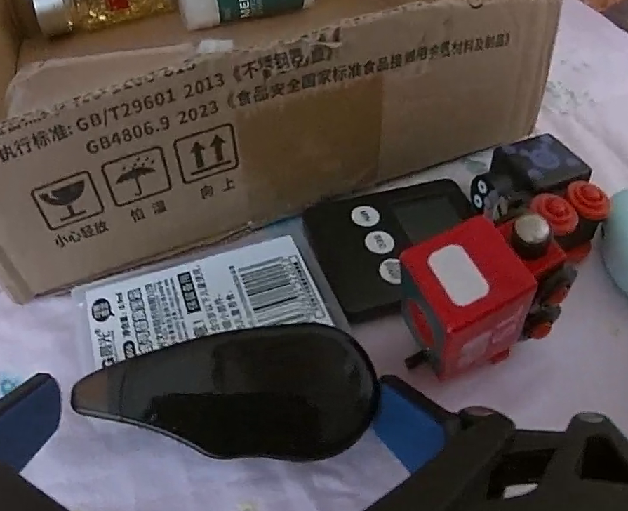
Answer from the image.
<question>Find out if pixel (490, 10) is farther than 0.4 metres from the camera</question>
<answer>no</answer>
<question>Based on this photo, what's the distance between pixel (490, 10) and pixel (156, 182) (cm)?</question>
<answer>about 13.8 centimetres</answer>
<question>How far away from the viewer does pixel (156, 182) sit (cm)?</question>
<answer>about 16.4 centimetres</answer>
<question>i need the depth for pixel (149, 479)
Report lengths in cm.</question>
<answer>about 13.9 centimetres</answer>
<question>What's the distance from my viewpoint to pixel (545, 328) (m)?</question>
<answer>about 0.156 metres</answer>
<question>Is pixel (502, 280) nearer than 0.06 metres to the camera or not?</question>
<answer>no</answer>
